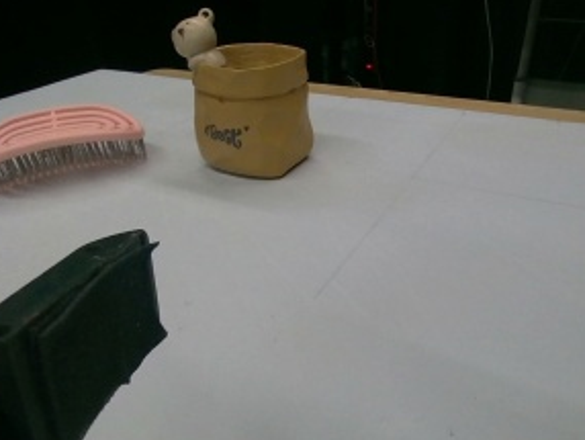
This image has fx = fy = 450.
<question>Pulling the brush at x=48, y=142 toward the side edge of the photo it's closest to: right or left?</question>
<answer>left</answer>
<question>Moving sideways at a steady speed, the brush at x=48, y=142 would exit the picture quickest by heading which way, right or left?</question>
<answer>left</answer>
